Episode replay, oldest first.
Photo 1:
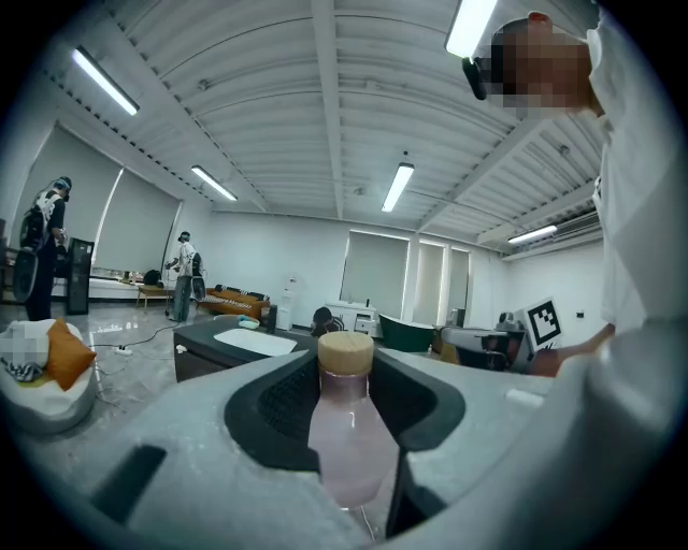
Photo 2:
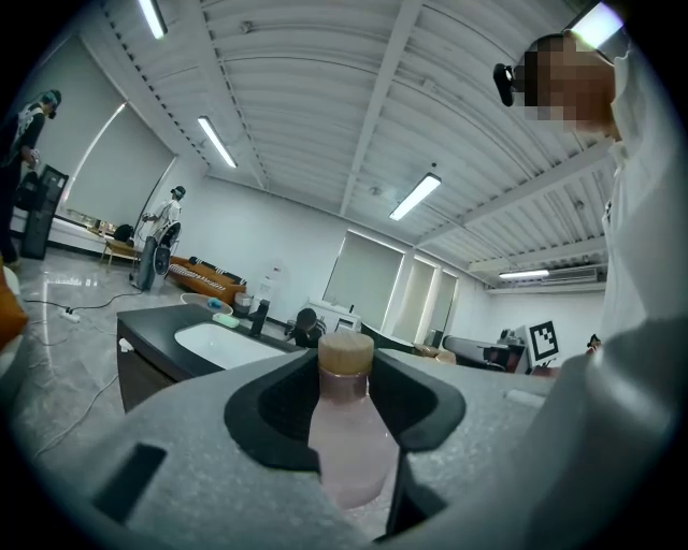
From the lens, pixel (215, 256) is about 3.2 m away.
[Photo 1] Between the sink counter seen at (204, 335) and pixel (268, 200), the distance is 3.8 m.
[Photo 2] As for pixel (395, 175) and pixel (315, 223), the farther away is pixel (315, 223).
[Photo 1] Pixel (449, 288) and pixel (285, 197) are 4.7 m apart.
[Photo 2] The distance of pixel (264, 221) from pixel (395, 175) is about 3.0 m.
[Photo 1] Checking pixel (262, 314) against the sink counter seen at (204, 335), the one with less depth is the sink counter seen at (204, 335).
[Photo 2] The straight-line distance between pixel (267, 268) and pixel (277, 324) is 1.3 m.
